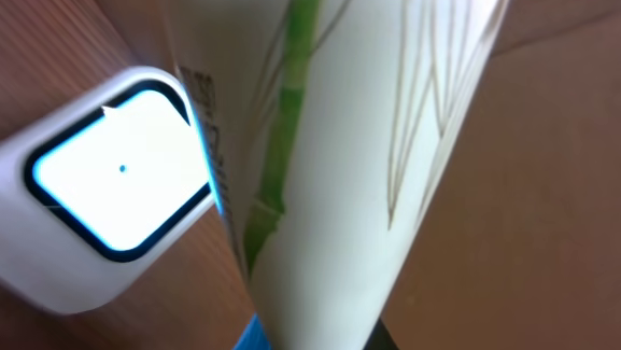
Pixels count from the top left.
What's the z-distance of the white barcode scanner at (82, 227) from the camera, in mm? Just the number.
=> 169
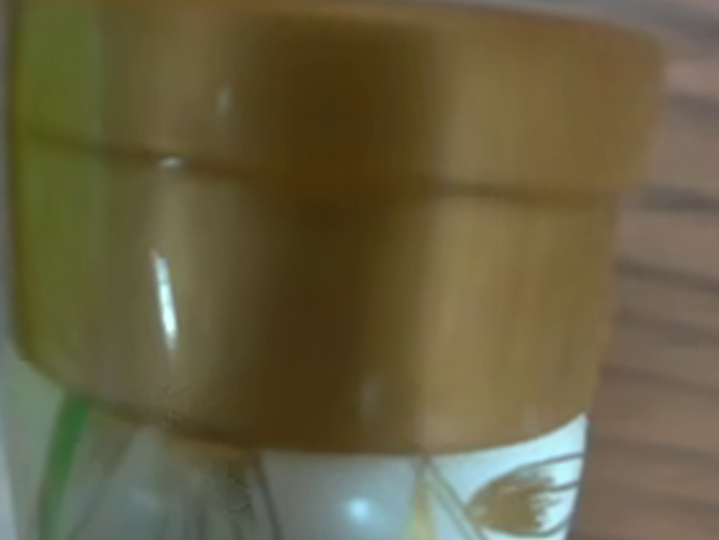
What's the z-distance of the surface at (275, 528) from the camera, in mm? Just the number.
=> 66
